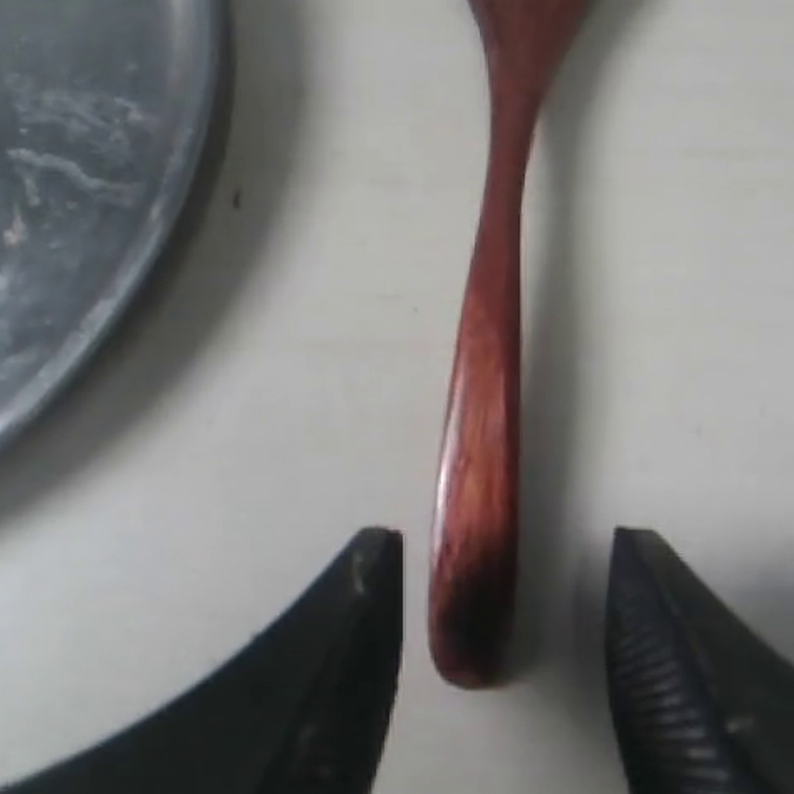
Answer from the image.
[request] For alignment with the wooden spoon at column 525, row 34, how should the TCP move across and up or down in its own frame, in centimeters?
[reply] right 0.4; up 7.7
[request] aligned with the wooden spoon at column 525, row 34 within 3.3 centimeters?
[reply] Nope.
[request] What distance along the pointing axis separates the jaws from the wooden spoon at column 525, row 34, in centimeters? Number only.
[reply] 7.5
